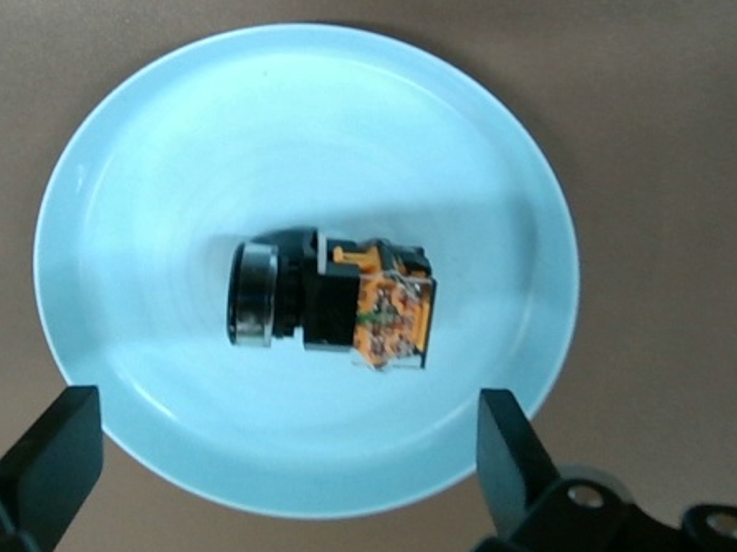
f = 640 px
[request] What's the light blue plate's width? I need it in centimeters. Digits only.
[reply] 18
